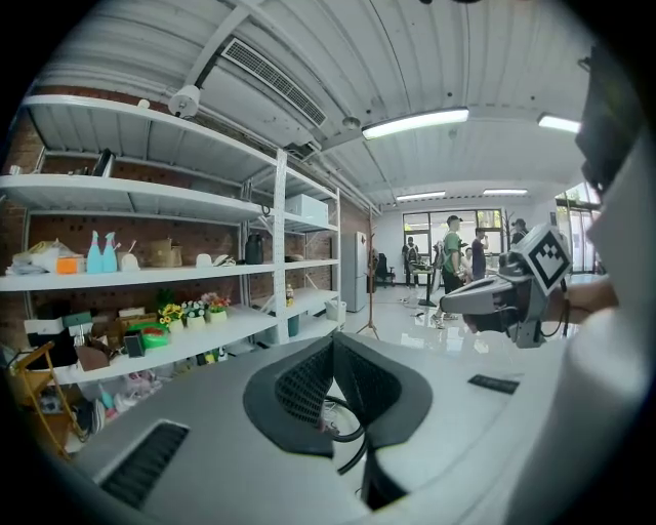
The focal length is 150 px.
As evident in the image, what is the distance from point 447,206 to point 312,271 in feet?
17.192

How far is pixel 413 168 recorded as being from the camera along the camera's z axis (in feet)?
9.085

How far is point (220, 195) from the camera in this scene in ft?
4.197

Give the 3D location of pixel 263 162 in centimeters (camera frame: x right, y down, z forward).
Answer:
(-53.6, -80.2, 107.9)

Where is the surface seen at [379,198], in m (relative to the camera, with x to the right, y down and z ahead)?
(1.595, -2.008, 4.629)

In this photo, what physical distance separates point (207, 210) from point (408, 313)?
10.529 feet

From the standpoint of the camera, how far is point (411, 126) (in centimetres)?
123.8

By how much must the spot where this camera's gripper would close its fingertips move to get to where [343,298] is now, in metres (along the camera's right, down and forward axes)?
(0.258, 0.668, 2.773)

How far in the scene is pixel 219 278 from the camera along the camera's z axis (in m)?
1.335

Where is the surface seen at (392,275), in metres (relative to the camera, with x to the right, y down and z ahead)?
(2.180, 0.502, 5.199)

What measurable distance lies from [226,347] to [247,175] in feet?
5.600

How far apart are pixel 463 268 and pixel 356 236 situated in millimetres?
3100

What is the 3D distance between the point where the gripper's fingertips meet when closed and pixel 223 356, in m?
1.251

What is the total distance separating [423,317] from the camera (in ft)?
7.914

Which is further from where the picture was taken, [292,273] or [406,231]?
[406,231]

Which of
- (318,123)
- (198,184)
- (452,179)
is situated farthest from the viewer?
(452,179)

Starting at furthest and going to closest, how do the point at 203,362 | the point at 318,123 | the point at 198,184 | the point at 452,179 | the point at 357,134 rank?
the point at 452,179, the point at 357,134, the point at 318,123, the point at 198,184, the point at 203,362

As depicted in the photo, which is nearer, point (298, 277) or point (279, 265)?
point (279, 265)

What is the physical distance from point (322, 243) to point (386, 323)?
5.873 ft

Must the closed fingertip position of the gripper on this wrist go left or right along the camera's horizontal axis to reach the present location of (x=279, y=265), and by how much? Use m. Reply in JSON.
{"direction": "left", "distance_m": 0.403}

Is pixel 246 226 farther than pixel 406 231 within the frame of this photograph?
No

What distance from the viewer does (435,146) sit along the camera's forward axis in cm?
194.4

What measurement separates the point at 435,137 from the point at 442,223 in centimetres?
379.1

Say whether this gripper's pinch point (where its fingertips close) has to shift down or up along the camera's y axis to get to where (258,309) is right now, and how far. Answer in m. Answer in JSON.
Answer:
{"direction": "down", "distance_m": 0.450}

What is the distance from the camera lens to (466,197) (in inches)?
160.57

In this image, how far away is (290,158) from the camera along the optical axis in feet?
6.412

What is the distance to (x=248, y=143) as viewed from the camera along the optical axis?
145.2cm
